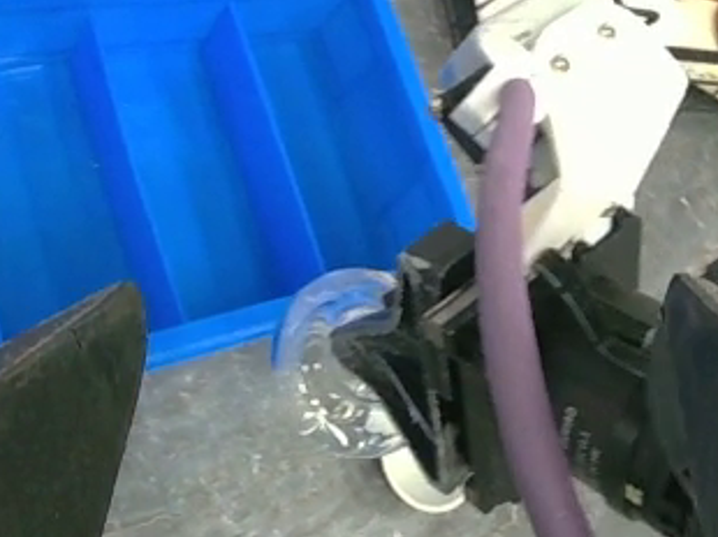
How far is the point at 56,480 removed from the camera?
4.60 inches

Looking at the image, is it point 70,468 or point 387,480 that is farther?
point 387,480

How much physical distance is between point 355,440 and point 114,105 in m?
0.21

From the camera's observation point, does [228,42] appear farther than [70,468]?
Yes

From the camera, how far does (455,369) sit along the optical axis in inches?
9.90

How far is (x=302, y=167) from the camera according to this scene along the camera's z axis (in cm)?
57.6

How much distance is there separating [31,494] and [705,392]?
0.09 metres

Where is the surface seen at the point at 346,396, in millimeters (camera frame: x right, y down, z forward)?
(-5, 52, 378)

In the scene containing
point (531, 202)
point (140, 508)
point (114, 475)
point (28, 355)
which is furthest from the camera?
point (140, 508)

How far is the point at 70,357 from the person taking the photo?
0.12 m

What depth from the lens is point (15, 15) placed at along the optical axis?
45.4 cm

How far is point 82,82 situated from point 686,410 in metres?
0.44

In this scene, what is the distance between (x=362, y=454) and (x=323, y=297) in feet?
0.23

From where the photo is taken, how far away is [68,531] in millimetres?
121

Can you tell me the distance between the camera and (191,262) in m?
0.52

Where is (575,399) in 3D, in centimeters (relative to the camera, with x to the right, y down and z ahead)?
(5.8, 3.5, 24.3)

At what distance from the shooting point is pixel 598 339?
9.48 inches

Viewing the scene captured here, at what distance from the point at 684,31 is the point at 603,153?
600 millimetres

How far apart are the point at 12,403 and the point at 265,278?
17.19 inches

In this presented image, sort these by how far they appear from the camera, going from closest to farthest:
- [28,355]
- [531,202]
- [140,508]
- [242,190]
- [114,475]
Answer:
[28,355]
[114,475]
[531,202]
[140,508]
[242,190]

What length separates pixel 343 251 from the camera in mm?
571

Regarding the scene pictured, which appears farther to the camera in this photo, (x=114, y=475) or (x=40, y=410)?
(x=114, y=475)

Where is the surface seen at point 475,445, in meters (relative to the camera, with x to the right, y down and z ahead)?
(0.035, 0.052, 0.273)
